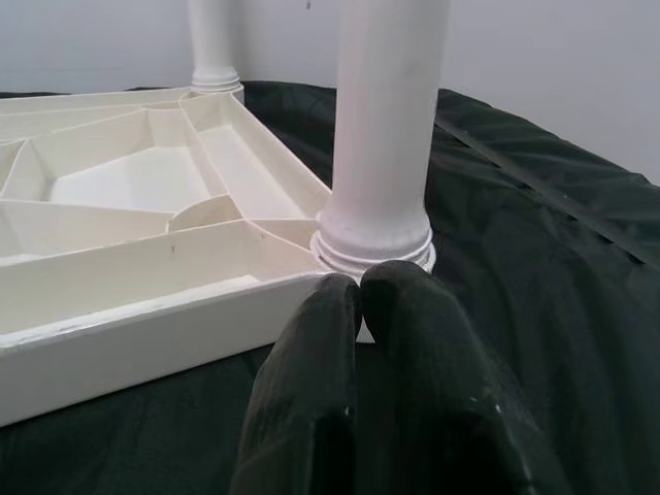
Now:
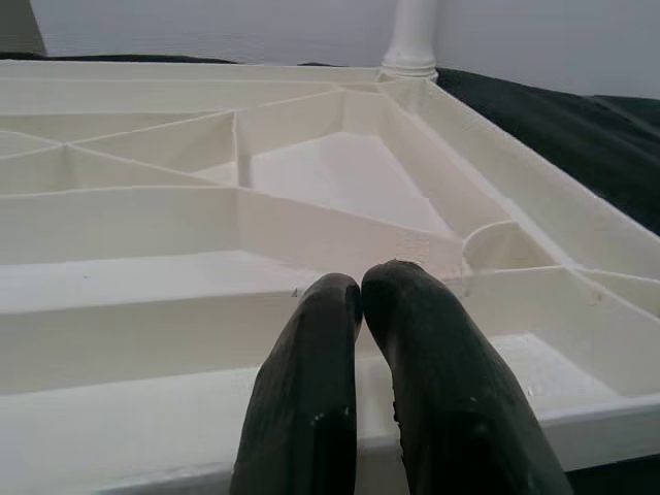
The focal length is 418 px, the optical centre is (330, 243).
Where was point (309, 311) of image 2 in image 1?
on the gripper
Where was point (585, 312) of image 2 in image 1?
[244, 244]
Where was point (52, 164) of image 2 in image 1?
out of view
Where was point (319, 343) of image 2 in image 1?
on the gripper
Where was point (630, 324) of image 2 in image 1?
[258, 243]
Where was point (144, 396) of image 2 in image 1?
out of view
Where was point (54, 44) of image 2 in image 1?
out of view
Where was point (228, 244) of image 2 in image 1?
out of view
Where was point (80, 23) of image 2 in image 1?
out of view
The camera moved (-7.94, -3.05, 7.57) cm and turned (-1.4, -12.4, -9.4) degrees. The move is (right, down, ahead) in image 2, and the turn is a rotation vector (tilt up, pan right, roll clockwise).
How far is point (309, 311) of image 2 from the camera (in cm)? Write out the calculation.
Match in image 1: it moves with the camera, so can't triangulate
Depth by eye ~ 7.5 cm
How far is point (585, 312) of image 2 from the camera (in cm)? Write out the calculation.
Match in image 1: (244, 244)
Lens distortion: small
Without the rotation = (244, 244) rotated by (1.4, 12.4, 9.4) degrees = (337, 227)
Parallax in x = 337 - 585 = -248 px
Pixels from centre = 337 - 330 = 7 px
Depth = (focal length * move right - pixels from centre * move ahead) / parallax = (418 * (-7.94) - 7 * 7.57) / (-248) = (-3318.92 - 52.99) / (-248) = -3371.91 / (-248) = 13.6 cm
